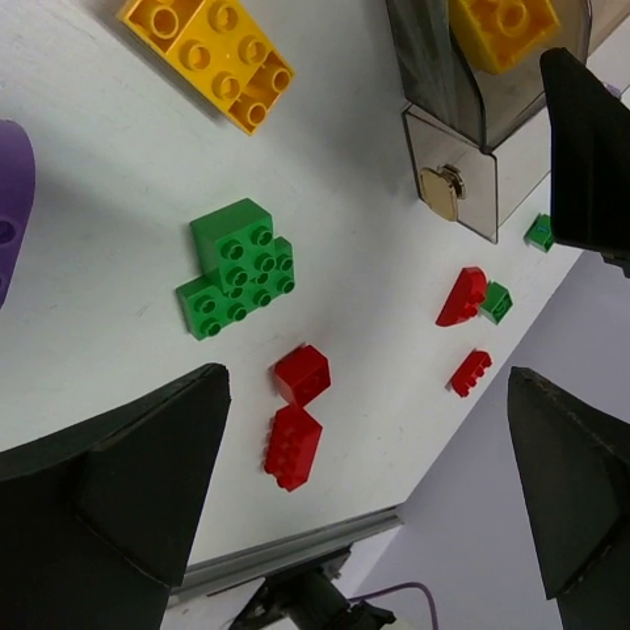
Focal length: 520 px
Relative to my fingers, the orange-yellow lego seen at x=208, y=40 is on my left.
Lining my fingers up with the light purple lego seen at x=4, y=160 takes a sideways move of 9.6cm to the left.
